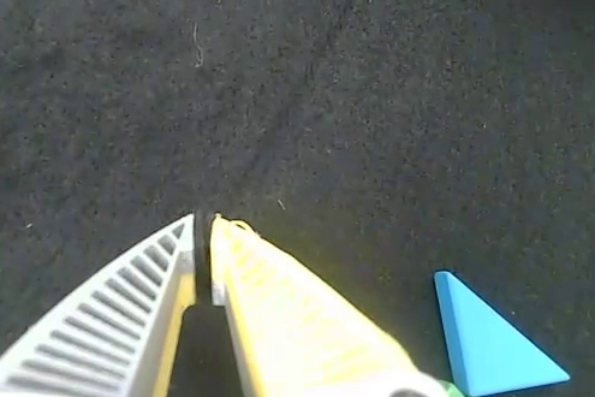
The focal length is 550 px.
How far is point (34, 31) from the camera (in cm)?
15.8
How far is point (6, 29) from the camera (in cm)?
15.7
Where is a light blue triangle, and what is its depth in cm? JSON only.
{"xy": [487, 345], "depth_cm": 15.1}
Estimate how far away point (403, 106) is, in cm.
17.6
